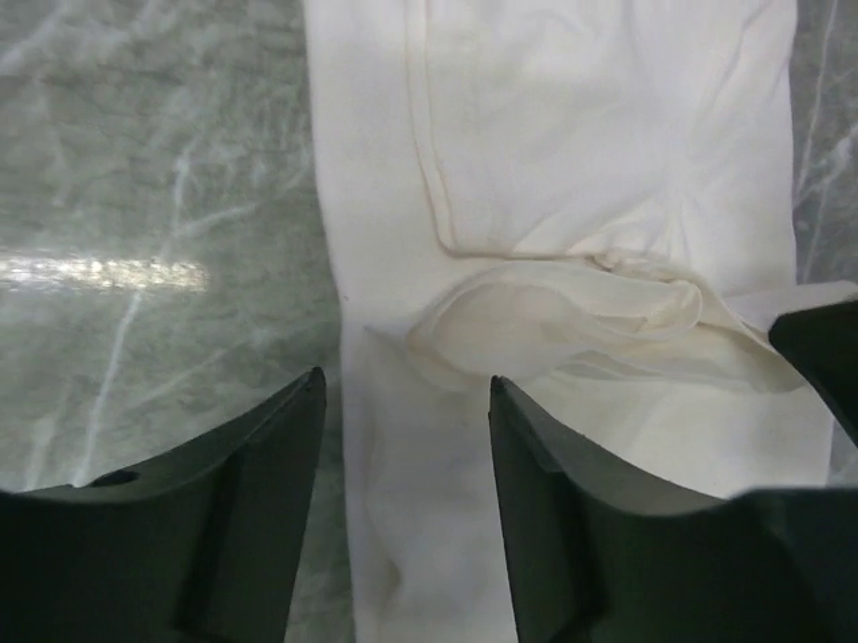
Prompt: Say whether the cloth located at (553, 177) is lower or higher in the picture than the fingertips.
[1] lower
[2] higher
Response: 2

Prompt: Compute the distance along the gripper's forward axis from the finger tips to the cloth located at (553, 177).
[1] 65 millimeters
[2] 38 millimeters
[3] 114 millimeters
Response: 3

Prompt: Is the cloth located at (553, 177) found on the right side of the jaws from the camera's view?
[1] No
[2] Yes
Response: 2

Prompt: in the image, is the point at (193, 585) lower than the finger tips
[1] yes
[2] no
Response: 1

